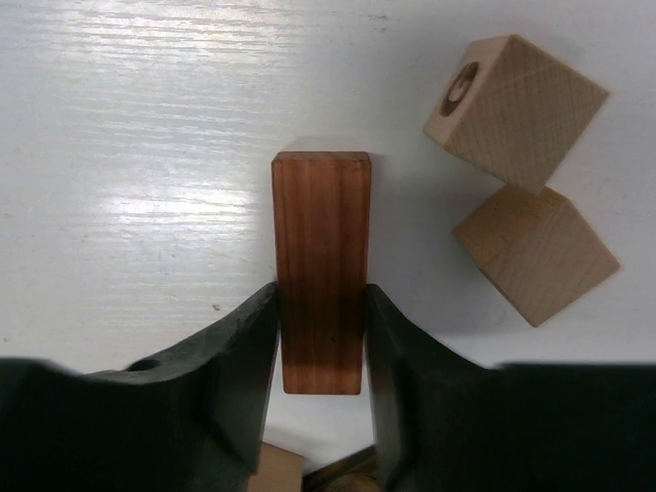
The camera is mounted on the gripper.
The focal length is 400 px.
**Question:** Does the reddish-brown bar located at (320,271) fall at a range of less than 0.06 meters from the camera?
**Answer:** no

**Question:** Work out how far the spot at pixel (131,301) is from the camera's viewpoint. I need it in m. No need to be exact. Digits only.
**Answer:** 0.15

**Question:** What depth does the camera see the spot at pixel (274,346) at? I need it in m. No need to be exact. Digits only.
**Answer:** 0.13

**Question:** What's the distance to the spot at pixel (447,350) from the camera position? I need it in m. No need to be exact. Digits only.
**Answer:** 0.09

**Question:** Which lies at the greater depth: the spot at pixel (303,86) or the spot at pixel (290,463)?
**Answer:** spot at pixel (290,463)

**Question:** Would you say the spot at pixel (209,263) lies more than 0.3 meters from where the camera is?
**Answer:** no

